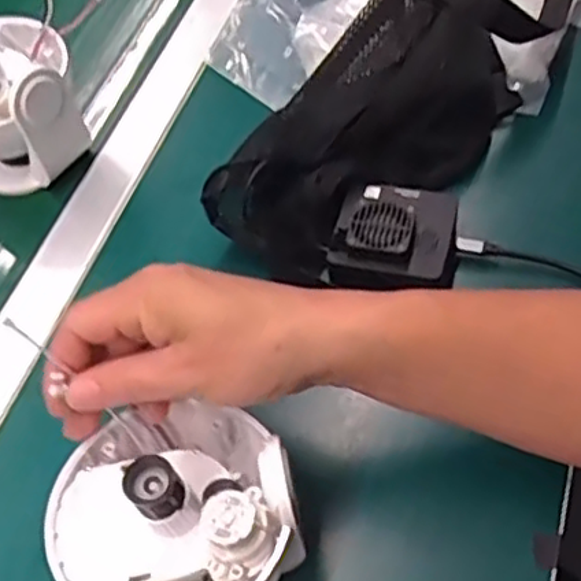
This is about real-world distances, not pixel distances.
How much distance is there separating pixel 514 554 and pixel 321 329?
0.182 metres

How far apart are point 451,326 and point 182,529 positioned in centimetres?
16.3

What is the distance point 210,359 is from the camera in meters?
0.353

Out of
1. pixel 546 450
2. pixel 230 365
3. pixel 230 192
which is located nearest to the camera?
pixel 230 365

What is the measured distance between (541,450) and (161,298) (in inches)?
8.10

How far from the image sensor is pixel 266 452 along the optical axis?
373 mm

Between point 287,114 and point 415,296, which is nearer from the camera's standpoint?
point 415,296

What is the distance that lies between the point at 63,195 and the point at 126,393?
28.0cm

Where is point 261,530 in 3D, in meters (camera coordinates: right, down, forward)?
(-0.013, 0.109, 0.352)

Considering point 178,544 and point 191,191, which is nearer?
point 178,544

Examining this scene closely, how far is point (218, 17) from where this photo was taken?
2.202ft

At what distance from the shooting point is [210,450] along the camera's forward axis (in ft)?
1.386

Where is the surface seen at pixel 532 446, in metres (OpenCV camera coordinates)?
(0.123, 0.079, 0.389)

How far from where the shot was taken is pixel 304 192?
0.514m

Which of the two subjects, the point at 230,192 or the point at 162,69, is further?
the point at 162,69

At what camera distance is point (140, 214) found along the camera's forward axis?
604 millimetres

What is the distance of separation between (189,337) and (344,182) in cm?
21.5

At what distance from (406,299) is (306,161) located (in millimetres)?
184

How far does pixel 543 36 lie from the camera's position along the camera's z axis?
22.81 inches

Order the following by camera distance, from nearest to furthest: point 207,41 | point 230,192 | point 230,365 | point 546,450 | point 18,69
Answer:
1. point 230,365
2. point 546,450
3. point 230,192
4. point 18,69
5. point 207,41

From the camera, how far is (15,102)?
21.27 inches

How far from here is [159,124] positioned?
67.0 centimetres

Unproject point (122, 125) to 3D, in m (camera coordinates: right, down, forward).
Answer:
(-0.141, -0.139, 0.688)
